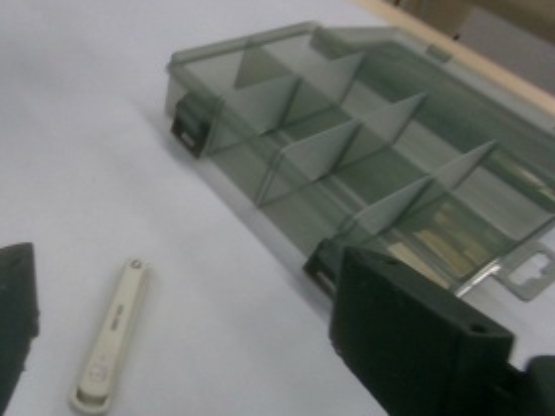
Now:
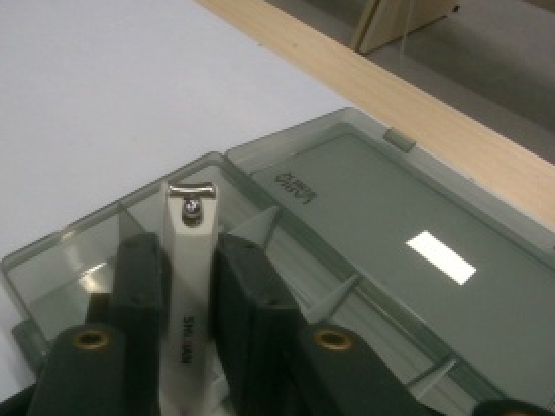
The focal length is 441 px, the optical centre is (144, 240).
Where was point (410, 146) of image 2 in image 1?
[447, 58]
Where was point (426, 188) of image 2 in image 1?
[460, 86]
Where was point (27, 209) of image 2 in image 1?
[154, 60]
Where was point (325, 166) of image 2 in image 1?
[384, 62]
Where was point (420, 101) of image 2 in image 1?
[449, 45]
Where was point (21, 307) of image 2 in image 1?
[188, 84]
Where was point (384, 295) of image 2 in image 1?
[444, 108]
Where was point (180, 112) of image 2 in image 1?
[265, 19]
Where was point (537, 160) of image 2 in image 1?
[541, 92]
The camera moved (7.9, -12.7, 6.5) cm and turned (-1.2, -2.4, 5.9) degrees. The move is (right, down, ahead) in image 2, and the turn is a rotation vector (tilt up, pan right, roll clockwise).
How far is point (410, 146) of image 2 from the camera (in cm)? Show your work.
Match in image 1: (447, 58)
Lens distortion: small
With the camera's turn undone = (447, 58) rotated by (1.2, 2.4, -5.9) degrees = (456, 9)
Shift in y = 9 − 146 = -137 px
Pixels from centre = 9 − 240 = -231 px
Depth = (focal length × move down − pixels from centre × move ahead) ÷ shift = (441 × (-12.7) − (-231) × 6.5) ÷ (-137) = (-5600.7 − (-1501.5)) ÷ (-137) = -4099.2 ÷ (-137) = 29.9 cm
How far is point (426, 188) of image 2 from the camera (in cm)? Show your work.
Match in image 1: (460, 86)
Lens distortion: small
With the camera's turn undone = (460, 86) rotated by (1.2, 2.4, -5.9) degrees = (473, 37)
Shift in y = 37 − 188 = -151 px
Pixels from centre = 37 − 240 = -203 px
Depth = (focal length × move down − pixels from centre × move ahead) ÷ shift = (441 × (-12.7) − (-203) × 6.5) ÷ (-151) = (-5600.7 − (-1319.5)) ÷ (-151) = -4281.2 ÷ (-151) = 28.4 cm
